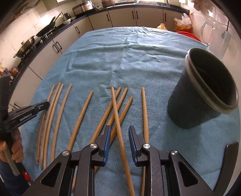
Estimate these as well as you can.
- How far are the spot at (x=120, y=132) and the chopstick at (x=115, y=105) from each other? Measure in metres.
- Looks like 0.046 m.
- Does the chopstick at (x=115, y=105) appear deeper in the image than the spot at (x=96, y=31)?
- no
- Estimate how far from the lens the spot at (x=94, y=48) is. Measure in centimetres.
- It's roughly 26.6 cm from the lens.
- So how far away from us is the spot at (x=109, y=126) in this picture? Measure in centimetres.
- The spot at (x=109, y=126) sits about 11.7 cm away.
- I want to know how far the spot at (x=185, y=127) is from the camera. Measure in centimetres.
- It's roughly 11.6 cm from the lens.
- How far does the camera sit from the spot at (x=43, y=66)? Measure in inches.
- That's 25.8 in.
